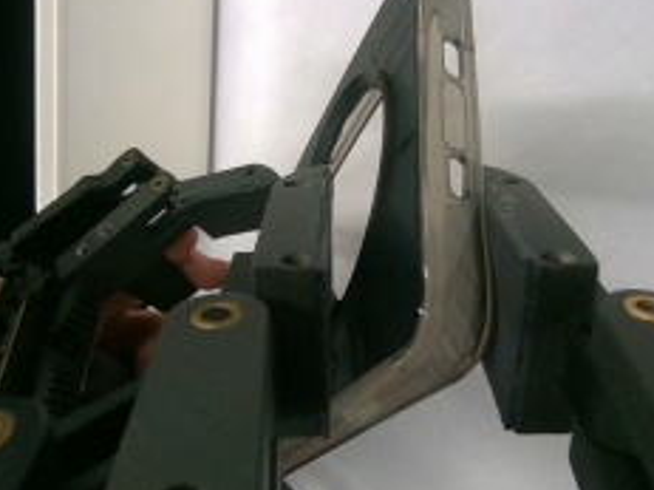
Input: I'd like the distance from the camera to the spot at pixel (550, 126). Give it in mm.
Output: 171 millimetres, roughly.
Input: Quick one: depth of the spot at pixel (618, 420) (mm)?
Output: 65 millimetres from the camera.
Input: Tell me whether the spot at pixel (615, 126) is closer to the camera than the spot at pixel (550, 414). True or false?
Output: False
Input: Along the viewing direction, how far away is the spot at pixel (250, 196) (mm)?
Output: The depth is 189 millimetres.
